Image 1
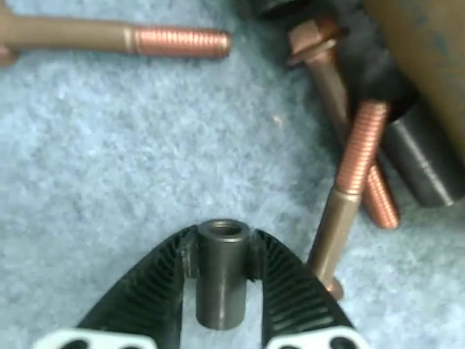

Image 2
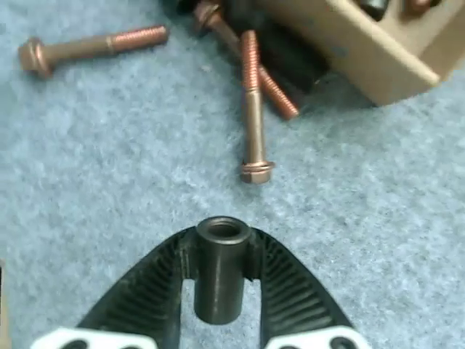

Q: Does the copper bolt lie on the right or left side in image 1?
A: right
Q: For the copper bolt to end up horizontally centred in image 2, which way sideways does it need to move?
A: right
